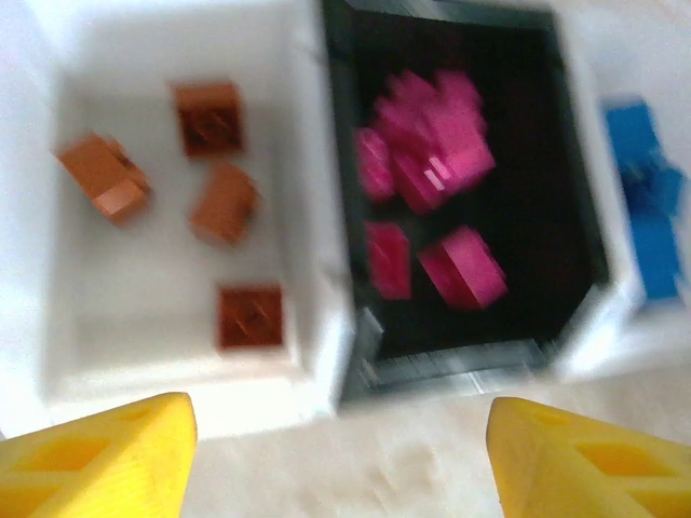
**From the camera, how far is the white bin at <109, 307> in millimetres? Write numbers in words.**
Two hundred one millimetres.

**How much jaw opening does the orange-brown lego at <209, 108> require in millimetres? Write numbers in words.**
Thirty millimetres.

